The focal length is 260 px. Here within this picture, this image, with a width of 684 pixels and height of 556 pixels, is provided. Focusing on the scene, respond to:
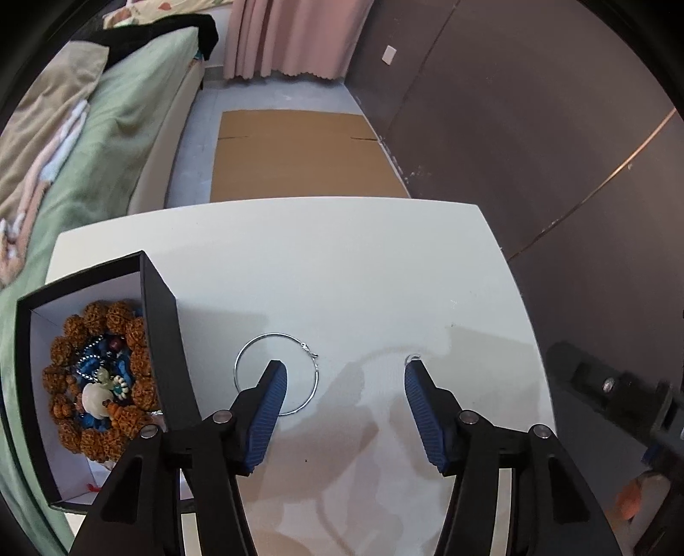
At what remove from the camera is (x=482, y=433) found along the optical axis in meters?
0.06

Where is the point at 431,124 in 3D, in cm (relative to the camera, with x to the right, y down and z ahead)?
(29.0, -57.2, 70.1)

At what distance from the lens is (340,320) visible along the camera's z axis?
16.9cm

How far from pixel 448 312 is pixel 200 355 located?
0.18 meters

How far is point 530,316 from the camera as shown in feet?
1.68

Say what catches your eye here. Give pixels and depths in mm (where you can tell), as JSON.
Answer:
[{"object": "black box", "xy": [160, 342], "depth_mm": 94}, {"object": "brown bead bracelet", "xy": [107, 317]}, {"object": "dark wall", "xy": [535, 128], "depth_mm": 387}, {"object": "green cover", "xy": [107, 128]}, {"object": "large silver hoop earring", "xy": [257, 342]}, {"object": "white table", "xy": [342, 265], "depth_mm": 185}]

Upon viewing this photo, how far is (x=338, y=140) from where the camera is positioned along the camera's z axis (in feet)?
3.04

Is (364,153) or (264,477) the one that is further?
(364,153)

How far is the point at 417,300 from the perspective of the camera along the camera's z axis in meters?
0.19

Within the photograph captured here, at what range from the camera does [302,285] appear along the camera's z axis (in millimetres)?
171

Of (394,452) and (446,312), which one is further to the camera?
(446,312)

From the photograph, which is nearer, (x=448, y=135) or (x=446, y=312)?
(x=446, y=312)

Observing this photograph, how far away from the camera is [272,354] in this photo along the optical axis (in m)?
0.15

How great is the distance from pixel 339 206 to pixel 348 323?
0.10 meters

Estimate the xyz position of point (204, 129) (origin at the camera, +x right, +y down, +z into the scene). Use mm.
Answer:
(-558, -672, 787)

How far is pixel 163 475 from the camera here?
48 mm

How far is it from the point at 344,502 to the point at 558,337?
22.61 inches

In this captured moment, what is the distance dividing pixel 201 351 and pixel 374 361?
0.353 ft
